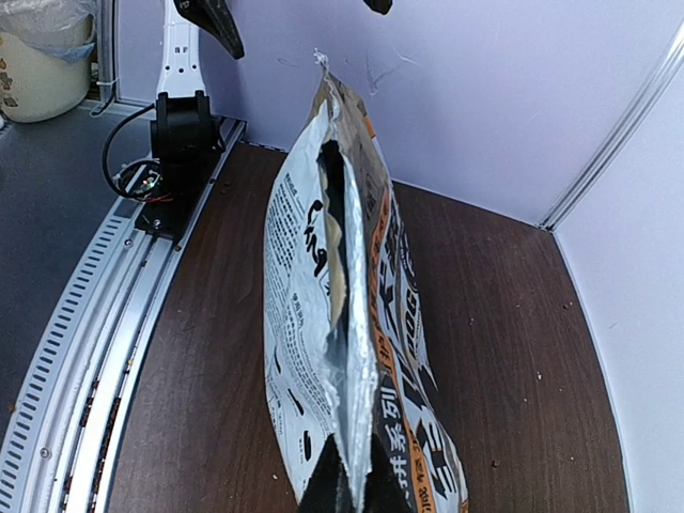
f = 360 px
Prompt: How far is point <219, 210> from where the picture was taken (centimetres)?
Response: 49.6 cm.

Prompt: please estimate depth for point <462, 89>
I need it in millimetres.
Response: 578 mm.

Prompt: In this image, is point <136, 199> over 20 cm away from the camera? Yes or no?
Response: Yes.

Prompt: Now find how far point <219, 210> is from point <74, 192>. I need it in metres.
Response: 0.233 m.

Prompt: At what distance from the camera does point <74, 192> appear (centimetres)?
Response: 42.5 cm.

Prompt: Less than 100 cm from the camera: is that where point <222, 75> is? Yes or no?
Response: Yes.

